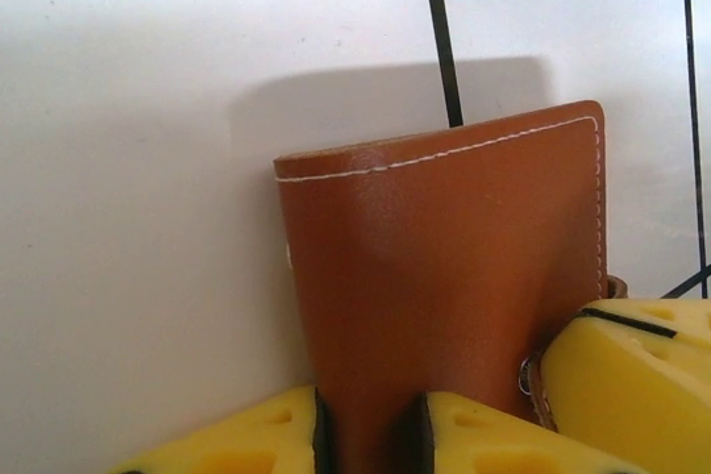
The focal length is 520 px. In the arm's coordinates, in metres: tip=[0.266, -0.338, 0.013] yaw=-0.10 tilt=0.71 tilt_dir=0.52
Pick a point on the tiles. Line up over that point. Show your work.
Tiles: at (121, 237)
Spot straight below the gripper: (376, 416)
Offset right in the picture ≈ -0.040 m
Offset up in the picture ≈ 0.034 m
Picture right, in the arm's axes = (cos(yaw), sin(yaw)) = (cos(-0.10), sin(-0.10)) = (0.995, -0.100)
Picture up, in the arm's axes = (-sin(yaw), cos(yaw)) = (0.100, 0.995)
Move = offset right * picture right + offset up * picture up = -0.040 * (0.995, -0.100) + 0.034 * (0.100, 0.995) = (-0.036, 0.038) m
New position = tip + move = (0.266, -0.338) + (-0.036, 0.038) = (0.230, -0.300) m
Length of the move = sqrt((-0.036)^2 + 0.038^2) = 0.052 m
Already lined up (within 0.02 m)? 0.052 >= 0.02, so no
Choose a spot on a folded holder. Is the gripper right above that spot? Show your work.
Folded holder: at (450, 263)
Spot straight below the gripper: (376, 416)
Offset right in the picture ≈ 0.007 m
Offset up in the picture ≈ 0.028 m
Picture right, in the arm's axes = (cos(yaw), sin(yaw)) = (cos(-0.10), sin(-0.10)) = (0.995, -0.100)
Picture up, in the arm's axes = (-sin(yaw), cos(yaw)) = (0.100, 0.995)
Move = offset right * picture right + offset up * picture up = 0.007 * (0.995, -0.100) + 0.028 * (0.100, 0.995) = (0.010, 0.027) m
New position = tip + move = (0.266, -0.338) + (0.010, 0.027) = (0.276, -0.311) m
Length of the move = sqrt(0.010^2 + 0.027^2) = 0.029 m
Lined up (within 0.02 m)? 0.029 >= 0.02, so no
